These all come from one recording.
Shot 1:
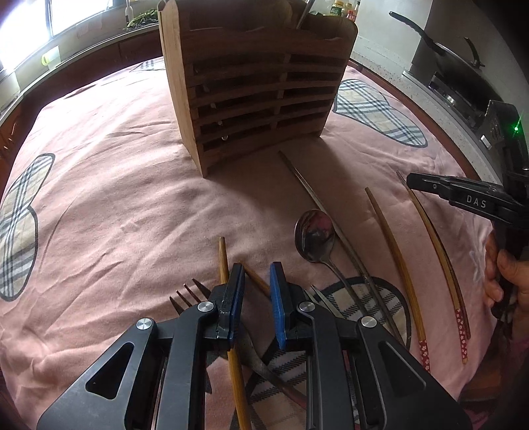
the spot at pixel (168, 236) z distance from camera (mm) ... 134
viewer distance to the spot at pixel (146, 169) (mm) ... 161
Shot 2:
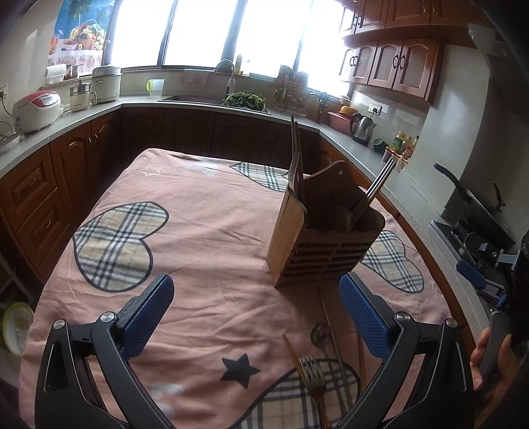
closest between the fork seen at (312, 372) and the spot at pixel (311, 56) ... fork seen at (312, 372)
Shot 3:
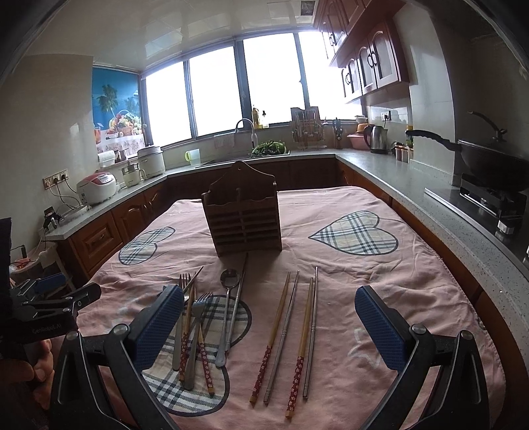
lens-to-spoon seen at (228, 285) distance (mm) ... 335
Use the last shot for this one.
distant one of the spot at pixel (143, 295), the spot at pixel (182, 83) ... spot at pixel (182, 83)
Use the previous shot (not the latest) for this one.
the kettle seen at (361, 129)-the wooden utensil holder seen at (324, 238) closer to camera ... wooden utensil holder
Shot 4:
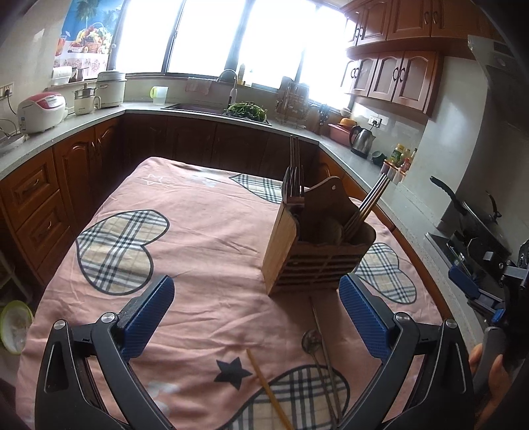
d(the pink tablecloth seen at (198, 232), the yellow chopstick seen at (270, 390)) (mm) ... 303
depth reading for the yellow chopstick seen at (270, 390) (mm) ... 180
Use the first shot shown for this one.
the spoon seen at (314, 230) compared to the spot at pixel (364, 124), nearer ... spoon seen at (314, 230)
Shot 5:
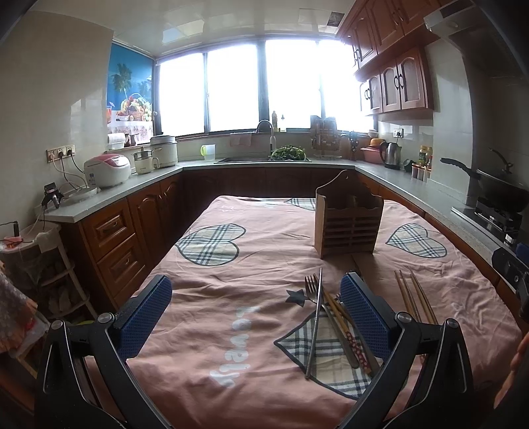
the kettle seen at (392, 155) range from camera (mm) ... 1369
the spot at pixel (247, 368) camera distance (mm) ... 202
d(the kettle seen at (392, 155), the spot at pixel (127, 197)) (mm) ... 1958
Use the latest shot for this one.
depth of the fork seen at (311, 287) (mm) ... 343
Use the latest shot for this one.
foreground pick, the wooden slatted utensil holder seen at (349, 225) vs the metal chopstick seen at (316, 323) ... metal chopstick
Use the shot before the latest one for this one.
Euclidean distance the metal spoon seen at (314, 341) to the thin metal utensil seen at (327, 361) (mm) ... 40
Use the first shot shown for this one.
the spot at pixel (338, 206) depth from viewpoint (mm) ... 158
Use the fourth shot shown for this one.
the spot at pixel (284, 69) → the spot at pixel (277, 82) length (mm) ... 160
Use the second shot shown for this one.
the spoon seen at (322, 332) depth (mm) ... 229
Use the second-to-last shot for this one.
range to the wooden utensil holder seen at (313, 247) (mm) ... 257
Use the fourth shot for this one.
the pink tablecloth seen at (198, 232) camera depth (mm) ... 387
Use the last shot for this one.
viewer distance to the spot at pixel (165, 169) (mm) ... 1581
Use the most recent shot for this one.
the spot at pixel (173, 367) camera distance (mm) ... 196
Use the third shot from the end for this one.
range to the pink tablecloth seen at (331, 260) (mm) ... 366
